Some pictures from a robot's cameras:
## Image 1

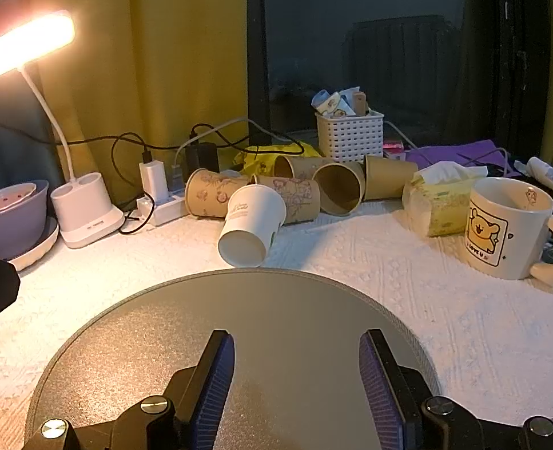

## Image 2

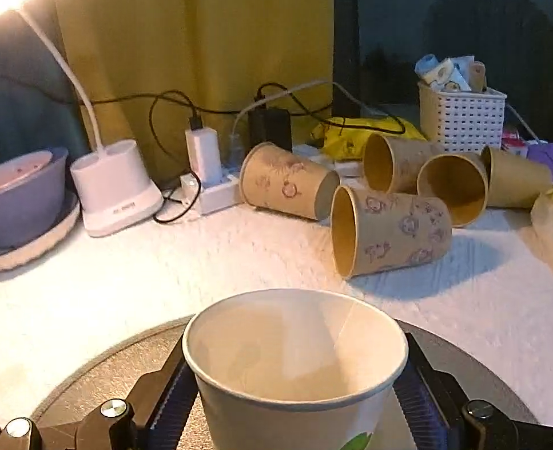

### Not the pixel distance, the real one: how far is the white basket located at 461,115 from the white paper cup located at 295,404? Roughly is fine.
About 414 mm.

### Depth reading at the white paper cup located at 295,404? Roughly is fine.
About 76 mm.

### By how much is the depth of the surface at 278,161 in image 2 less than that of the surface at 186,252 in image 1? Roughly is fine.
80 mm.

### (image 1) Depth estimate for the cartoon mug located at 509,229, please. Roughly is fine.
About 292 mm.

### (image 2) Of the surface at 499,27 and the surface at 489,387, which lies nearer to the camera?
The surface at 489,387.

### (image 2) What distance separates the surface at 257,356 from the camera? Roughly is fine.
About 128 mm.

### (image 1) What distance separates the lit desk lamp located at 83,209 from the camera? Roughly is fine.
About 491 mm.

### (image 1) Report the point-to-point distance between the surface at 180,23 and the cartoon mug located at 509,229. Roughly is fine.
About 515 mm.

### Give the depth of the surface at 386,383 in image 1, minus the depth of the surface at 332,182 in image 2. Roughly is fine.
-256 mm.

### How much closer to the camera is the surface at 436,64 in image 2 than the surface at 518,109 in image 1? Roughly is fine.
478 mm.

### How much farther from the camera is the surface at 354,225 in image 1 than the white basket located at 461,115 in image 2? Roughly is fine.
77 mm.

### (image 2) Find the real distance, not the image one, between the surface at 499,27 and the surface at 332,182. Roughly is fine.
About 616 mm.

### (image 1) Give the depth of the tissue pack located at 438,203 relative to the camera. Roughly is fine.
About 389 mm.

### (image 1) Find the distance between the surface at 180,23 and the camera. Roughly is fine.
About 461 mm.

